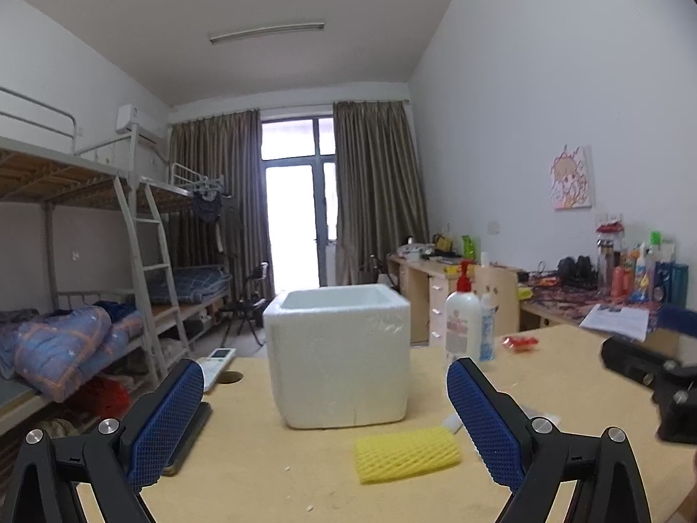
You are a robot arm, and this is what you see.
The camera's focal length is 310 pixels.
Prompt: Set the gripper width for the white foam box: how wide is it?
Response: Roughly 166 millimeters.

Prompt: Which sits further from the lens, the white remote or the wooden table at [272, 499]?
Response: The white remote lies farther out.

Prompt: Estimate the distance from the camera to the white foam box.
Response: Estimated at 341 millimeters.

Prompt: In the actual world, the white foam box at [341, 355] is how far from the white remote at [218, 361]?
Response: Close to 314 millimeters.

